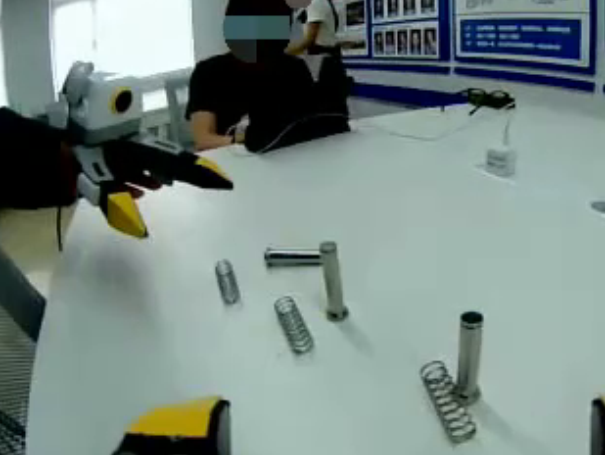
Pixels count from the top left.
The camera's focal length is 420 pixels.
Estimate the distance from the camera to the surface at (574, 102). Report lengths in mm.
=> 1916 mm
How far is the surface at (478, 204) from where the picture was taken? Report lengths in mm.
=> 440 mm
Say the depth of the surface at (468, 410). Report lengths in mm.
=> 195 mm
